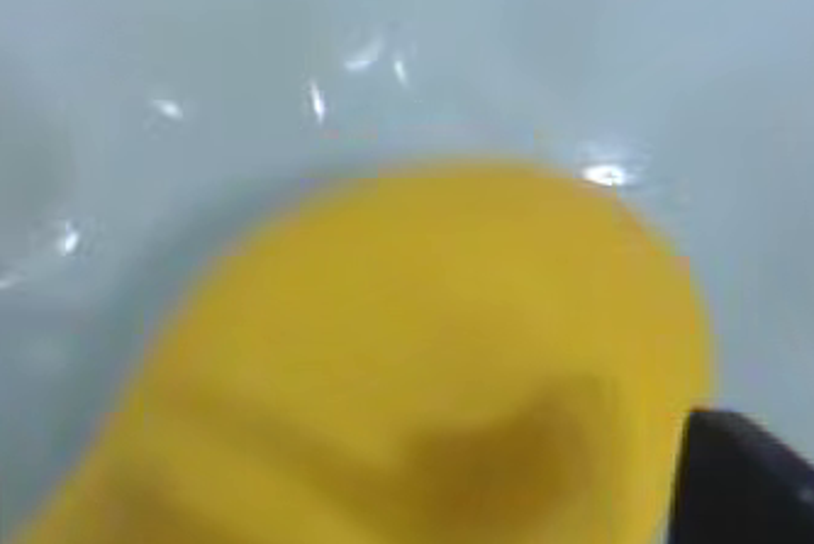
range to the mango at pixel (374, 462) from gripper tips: 17 mm
